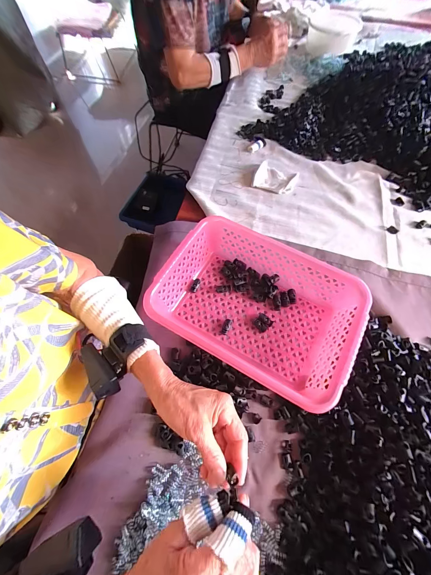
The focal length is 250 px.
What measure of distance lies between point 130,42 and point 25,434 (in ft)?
8.250

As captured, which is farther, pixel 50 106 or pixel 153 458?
pixel 50 106

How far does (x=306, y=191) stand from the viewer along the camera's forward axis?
0.587 meters

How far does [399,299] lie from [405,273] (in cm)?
6.5

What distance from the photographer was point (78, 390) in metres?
0.353

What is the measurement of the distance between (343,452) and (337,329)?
0.169m

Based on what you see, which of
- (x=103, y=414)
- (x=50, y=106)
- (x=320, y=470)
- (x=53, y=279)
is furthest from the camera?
(x=50, y=106)

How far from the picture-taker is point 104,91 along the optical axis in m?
1.831

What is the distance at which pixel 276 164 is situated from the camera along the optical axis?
621 millimetres

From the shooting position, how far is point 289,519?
0.329 m

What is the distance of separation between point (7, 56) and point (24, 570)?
5.646ft

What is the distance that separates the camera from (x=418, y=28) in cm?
93.6

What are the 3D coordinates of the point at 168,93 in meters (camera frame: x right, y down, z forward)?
(-0.155, -0.643, 0.840)

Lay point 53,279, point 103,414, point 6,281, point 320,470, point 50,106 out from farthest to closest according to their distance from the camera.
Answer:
point 50,106 → point 103,414 → point 320,470 → point 53,279 → point 6,281

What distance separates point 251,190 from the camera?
58.5cm

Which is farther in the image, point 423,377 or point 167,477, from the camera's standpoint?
point 423,377

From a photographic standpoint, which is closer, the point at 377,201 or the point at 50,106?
the point at 377,201

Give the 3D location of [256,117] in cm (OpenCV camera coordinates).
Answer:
(11.4, -46.8, 69.8)

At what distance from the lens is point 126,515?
336 mm

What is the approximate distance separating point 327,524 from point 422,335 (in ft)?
1.075

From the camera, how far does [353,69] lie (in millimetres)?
762

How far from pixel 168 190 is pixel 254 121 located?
15.55 inches

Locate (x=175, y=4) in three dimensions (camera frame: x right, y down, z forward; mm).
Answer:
(-98, -684, 612)
